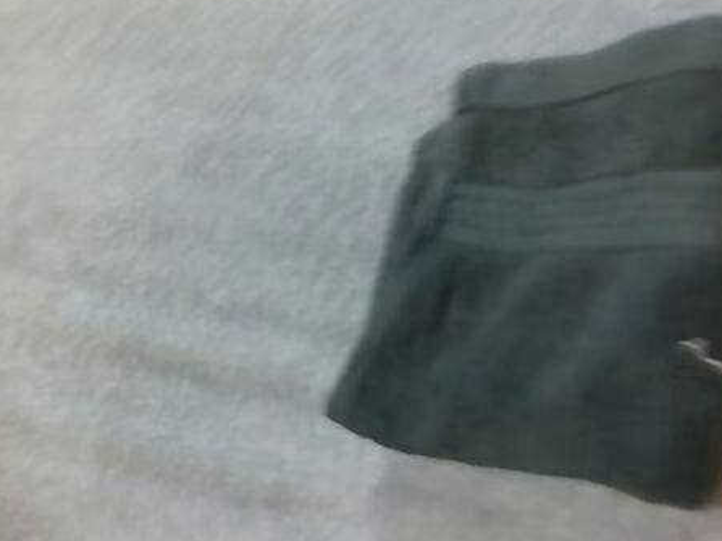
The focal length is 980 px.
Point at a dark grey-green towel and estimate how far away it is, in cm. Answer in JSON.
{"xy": [579, 238], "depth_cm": 37.3}
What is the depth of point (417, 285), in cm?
40.5
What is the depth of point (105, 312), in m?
0.492
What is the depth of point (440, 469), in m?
0.388
